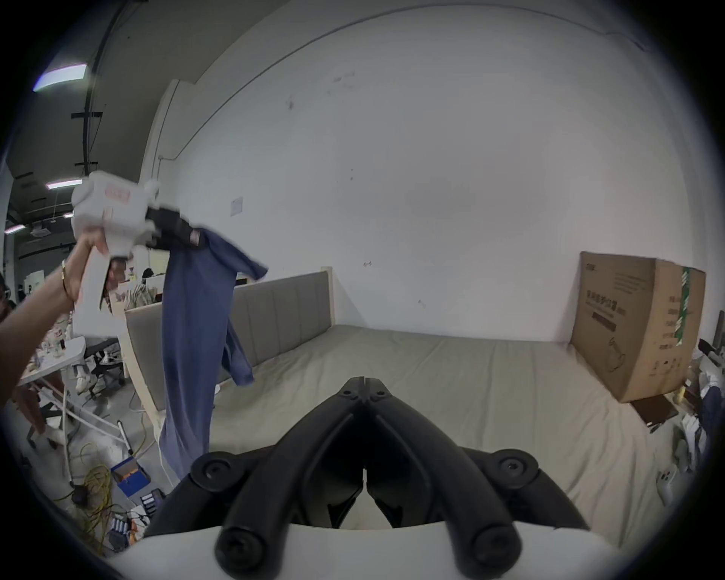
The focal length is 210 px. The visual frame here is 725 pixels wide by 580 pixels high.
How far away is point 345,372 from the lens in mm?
807

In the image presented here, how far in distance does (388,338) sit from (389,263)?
42.8 cm

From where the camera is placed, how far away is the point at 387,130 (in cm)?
108.0

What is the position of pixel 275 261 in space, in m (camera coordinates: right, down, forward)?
(-0.706, -0.233, 1.646)

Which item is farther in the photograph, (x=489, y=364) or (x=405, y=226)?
(x=405, y=226)

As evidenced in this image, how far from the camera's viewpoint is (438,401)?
59.6cm

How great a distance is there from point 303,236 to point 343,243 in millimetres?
345

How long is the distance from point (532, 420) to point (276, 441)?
71.1 cm

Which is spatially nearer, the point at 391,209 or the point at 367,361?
the point at 367,361

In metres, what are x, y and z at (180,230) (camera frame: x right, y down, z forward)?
(-0.271, -0.090, 0.237)

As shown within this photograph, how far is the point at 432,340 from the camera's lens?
3.524 feet

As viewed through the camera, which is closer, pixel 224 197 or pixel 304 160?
pixel 304 160

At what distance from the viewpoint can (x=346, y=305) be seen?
4.636ft

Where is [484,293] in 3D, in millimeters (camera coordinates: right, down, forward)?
(654, 16, 1028)

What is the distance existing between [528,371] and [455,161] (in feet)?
3.562

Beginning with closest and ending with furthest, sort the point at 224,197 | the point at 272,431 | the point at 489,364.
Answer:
the point at 272,431 < the point at 489,364 < the point at 224,197

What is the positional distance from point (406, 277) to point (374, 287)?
0.213 meters

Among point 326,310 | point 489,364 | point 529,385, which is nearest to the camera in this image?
point 529,385

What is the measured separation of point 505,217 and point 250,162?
2.102 m

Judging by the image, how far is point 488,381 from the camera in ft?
2.127

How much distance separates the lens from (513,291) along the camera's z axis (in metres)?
0.953

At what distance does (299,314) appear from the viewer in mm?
1122

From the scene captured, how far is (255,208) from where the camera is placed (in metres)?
1.674
